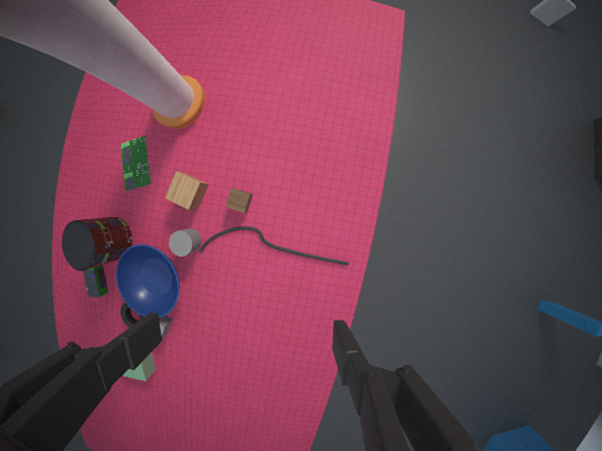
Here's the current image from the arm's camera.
Question: depth from camera for the card at [135, 163]
Answer: About 15.8 inches

Question: depth from camera for the box at [96, 282]
Answer: About 15.1 inches

Question: what is distance of the cylinder at [184, 241] to the camera
Answer: About 14.6 inches

Question: Find out if the block at [239, 200] is farther than 20 inches from the camera
Answer: No

Question: Work out whether the bowl at [148, 280] or the can at [95, 241] is the more distant one.
Answer: The bowl

Question: How much distance separates the camera from the cube at [186, 191]?
Answer: About 14.4 inches

Question: Estimate the camera's range to the point at [448, 2].
Answer: About 40.8 inches

